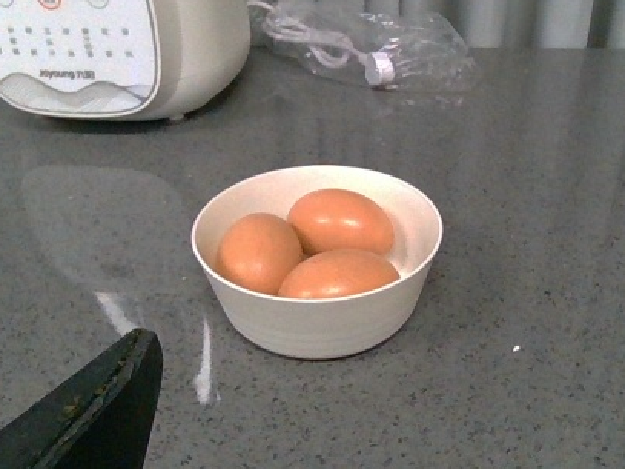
[request] Is it a mistake to think the bowl at (297, 328) is smaller in real life than the egg at (332, 274)?
[reply] yes
[request] Which one is the better candidate to be covered up by placing the other over it, the bowl at (297, 328) or the egg at (332, 274)?
[reply] the egg
